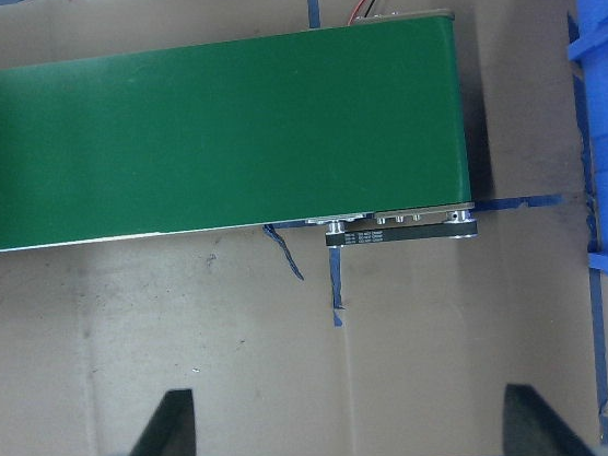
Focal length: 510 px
(1) Which sits in front relative to the camera, the spot at pixel (124, 399) or the spot at pixel (201, 133)?
Solution: The spot at pixel (201, 133)
(2) Guess how far the spot at pixel (80, 338) is from the lens. Use cm.
Solution: 49.8 centimeters
(3) The spot at pixel (330, 336) further away than the spot at pixel (50, 96)?
Solution: Yep
(4) Where along the depth axis is the spot at pixel (305, 360), counting from the camera? Use cm.
Solution: 48.7 centimeters
(5) Let me know the depth of the spot at pixel (152, 306). Use cm.
Solution: 49.3 centimeters
(6) Measure the spot at pixel (330, 336) to the spot at pixel (152, 306), straight line. Use cm.
Solution: 17.3 centimeters
(7) Q: distance between the spot at pixel (305, 360) and the spot at pixel (50, 96)? Use cm.
Solution: 32.3 centimeters
